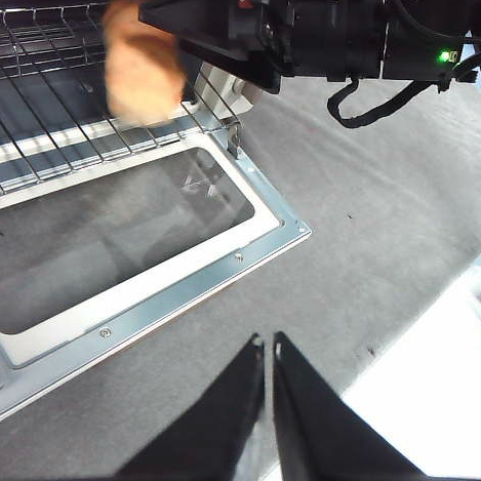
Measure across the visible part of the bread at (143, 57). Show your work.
Actual span ≈ 4.8 cm
Endpoints: (105, 62), (178, 54)
Span in the image = √((178 - 105)² + (62 - 54)²) = 73 px
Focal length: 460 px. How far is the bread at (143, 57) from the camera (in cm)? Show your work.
Distance = focal length × actual span / span in the image = 460 × 4.8 / 73 = 30.2 cm
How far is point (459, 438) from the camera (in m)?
0.430
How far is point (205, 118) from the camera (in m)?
0.481
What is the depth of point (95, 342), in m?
0.296
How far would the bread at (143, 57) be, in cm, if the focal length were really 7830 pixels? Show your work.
Distance = focal length × actual span / span in the image = 7830 × 4.8 / 73 = 514.8 cm
